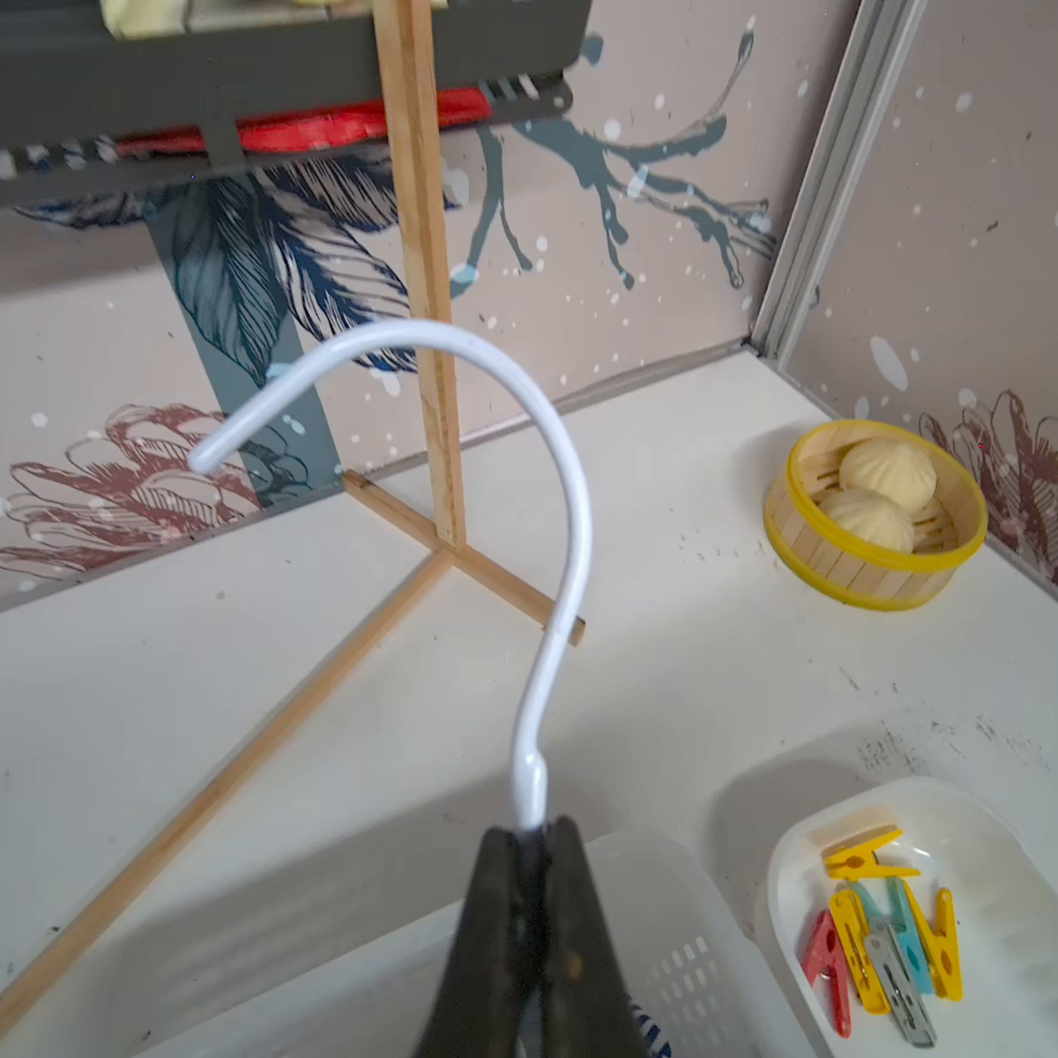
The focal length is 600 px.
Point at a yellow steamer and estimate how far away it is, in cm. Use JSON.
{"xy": [860, 594], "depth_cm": 50.4}
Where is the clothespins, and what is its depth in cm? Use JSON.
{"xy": [880, 936], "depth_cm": 34.6}
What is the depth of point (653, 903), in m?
0.303
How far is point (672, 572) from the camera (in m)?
0.536
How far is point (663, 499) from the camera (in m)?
0.592
